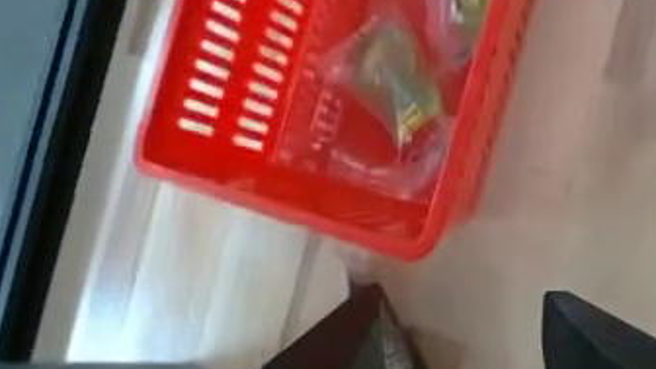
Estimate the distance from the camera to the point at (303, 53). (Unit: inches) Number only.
10
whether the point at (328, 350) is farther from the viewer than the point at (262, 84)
nope
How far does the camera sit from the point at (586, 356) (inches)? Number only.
3
